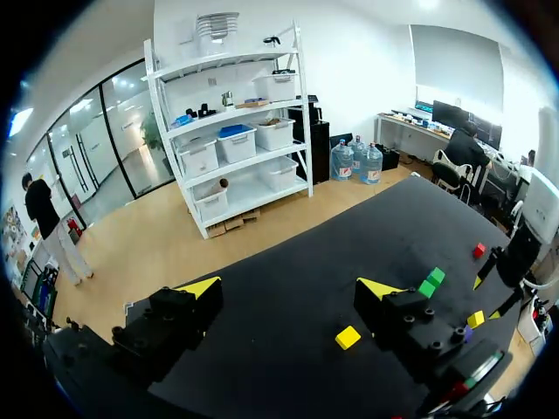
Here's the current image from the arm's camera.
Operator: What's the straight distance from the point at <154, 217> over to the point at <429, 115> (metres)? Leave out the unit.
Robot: 4.105
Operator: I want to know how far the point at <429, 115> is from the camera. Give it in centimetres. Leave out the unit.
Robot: 187.7
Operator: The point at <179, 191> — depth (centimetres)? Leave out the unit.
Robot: 227.9
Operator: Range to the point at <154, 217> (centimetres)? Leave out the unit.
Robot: 183.5
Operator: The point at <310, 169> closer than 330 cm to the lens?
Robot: yes
